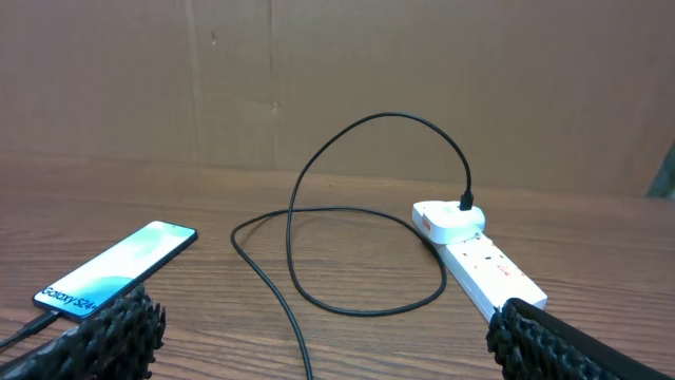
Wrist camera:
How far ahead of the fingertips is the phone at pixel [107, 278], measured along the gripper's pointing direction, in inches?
8.3
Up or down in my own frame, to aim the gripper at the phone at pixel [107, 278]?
down
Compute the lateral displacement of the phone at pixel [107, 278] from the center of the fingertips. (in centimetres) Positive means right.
-24.1
